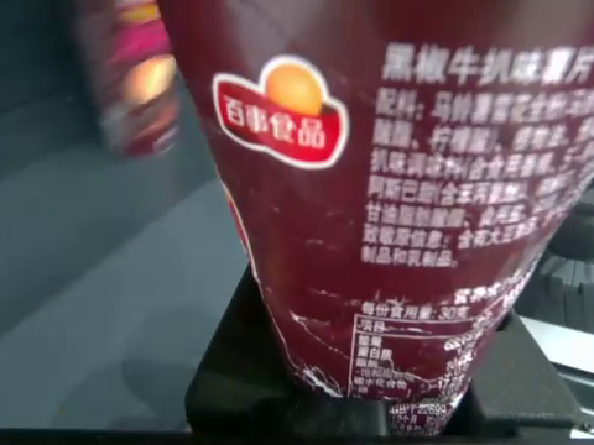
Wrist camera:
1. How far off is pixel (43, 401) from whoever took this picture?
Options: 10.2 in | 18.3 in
10.2 in
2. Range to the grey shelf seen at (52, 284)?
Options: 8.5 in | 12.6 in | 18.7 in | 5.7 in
12.6 in
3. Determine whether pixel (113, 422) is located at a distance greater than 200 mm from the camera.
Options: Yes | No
Yes
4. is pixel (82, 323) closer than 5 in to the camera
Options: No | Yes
No
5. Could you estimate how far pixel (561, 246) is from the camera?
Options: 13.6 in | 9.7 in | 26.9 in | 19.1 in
19.1 in
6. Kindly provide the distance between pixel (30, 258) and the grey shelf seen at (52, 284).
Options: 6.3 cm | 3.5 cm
3.5 cm
